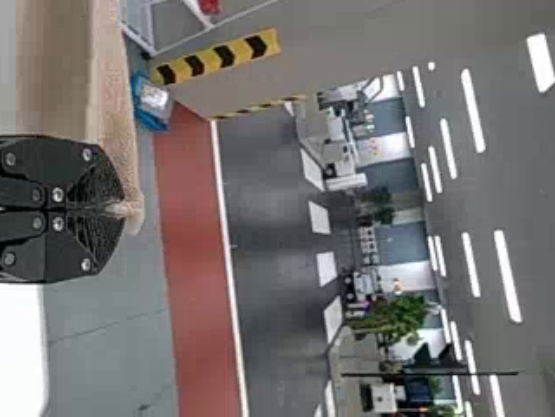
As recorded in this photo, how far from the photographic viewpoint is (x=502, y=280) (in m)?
5.878

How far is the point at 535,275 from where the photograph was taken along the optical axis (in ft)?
14.710

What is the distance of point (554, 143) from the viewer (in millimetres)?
3489

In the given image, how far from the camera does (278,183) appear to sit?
4.942 meters

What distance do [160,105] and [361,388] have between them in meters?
7.891

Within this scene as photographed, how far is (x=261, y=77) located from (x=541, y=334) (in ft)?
14.611

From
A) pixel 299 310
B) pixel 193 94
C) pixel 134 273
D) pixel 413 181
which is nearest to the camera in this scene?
pixel 134 273

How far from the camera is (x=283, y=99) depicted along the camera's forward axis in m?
2.733

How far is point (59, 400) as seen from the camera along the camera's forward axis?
1.303 meters

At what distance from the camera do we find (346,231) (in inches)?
446.39

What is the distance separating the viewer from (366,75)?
8.323ft

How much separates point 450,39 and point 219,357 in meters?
2.448

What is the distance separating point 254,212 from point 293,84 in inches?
60.84

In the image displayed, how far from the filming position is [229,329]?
2.774 metres

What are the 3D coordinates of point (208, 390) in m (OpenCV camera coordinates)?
(-0.437, 1.149, 2.356)

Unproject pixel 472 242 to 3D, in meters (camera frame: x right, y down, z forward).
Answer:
(3.656, 0.637, 7.351)

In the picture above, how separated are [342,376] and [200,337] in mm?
4346

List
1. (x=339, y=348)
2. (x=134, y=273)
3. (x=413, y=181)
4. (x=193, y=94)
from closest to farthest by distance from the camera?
(x=134, y=273) → (x=193, y=94) → (x=339, y=348) → (x=413, y=181)

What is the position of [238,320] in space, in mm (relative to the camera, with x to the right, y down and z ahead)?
(-314, 885, 2966)

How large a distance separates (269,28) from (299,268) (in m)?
3.731

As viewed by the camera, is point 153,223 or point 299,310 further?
point 299,310

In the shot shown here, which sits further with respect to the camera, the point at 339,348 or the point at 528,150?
the point at 339,348

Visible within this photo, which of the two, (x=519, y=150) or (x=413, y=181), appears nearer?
(x=519, y=150)
